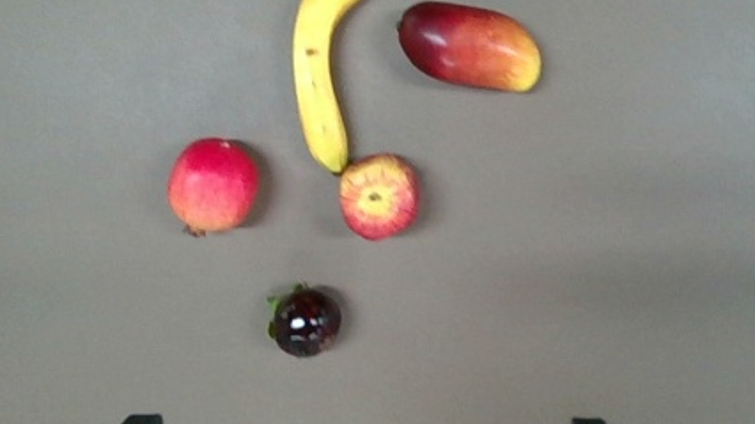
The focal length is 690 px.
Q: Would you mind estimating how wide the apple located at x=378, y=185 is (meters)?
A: 0.064 m
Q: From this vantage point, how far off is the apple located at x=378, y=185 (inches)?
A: 22.1 in
